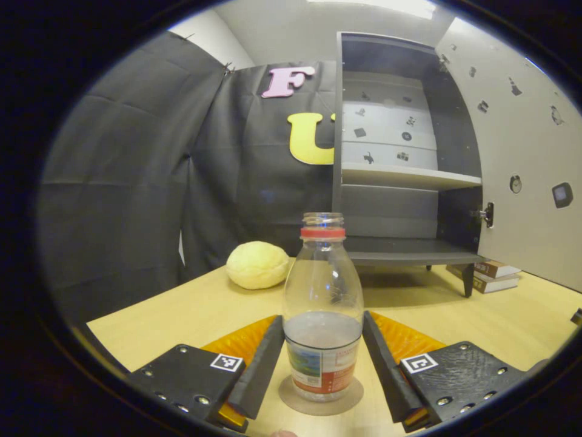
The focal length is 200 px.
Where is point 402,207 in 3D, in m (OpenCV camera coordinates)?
(0.392, -0.047, 0.601)

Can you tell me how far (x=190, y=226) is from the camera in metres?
0.951

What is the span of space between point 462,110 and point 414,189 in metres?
0.381

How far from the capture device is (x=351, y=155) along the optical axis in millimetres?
656

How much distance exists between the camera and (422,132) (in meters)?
0.573

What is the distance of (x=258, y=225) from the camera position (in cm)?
91.5

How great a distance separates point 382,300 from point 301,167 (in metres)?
0.682

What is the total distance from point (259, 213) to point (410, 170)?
0.691 metres

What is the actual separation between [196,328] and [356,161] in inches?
29.17

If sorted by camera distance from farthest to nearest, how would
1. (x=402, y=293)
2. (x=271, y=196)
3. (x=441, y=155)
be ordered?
1. (x=271, y=196)
2. (x=441, y=155)
3. (x=402, y=293)

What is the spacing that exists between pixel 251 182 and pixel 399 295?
31.25 inches

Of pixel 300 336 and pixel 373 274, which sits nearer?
pixel 300 336

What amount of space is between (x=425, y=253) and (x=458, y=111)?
52.9cm

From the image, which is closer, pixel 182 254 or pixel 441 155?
pixel 441 155

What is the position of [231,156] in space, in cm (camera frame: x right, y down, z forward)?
(-30.3, -34.5, 89.2)

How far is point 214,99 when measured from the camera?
92.8 centimetres

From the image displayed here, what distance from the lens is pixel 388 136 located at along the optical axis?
2.023 feet

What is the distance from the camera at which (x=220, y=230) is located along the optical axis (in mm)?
965

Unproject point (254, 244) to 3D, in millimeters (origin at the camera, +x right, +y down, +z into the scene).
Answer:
(-103, 81, 534)

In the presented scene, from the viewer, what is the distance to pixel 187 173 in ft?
2.988

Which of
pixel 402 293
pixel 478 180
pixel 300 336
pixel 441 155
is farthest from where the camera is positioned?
pixel 441 155

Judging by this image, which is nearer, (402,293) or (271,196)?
(402,293)

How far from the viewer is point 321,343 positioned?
0.100m
